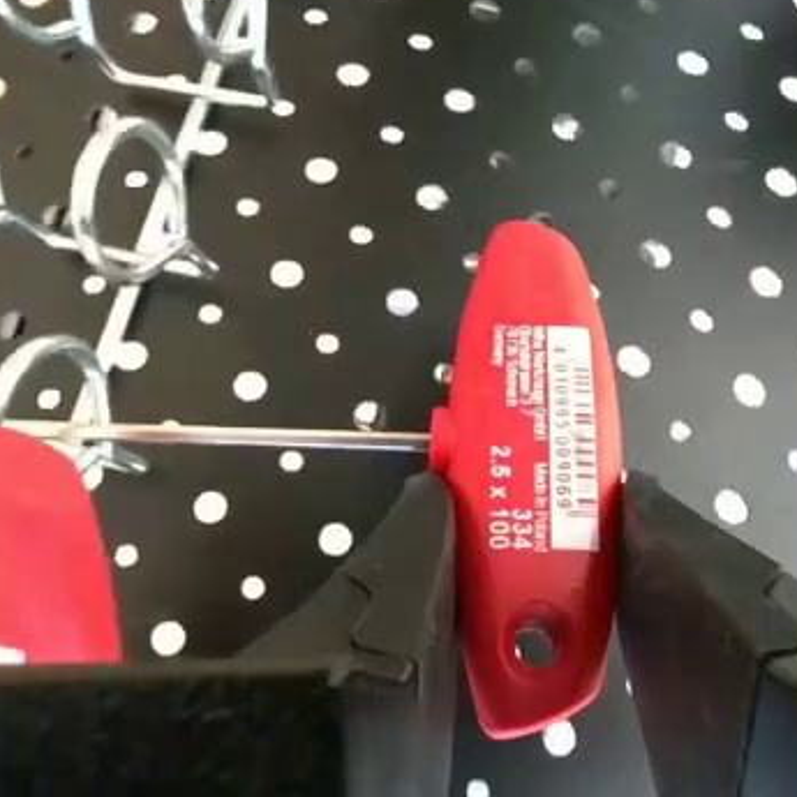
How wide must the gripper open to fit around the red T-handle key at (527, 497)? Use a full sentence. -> The red T-handle key at (527, 497) is roughly 2.3 centimetres across.
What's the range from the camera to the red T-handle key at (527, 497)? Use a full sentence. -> The red T-handle key at (527, 497) sits 9.6 centimetres from the camera.
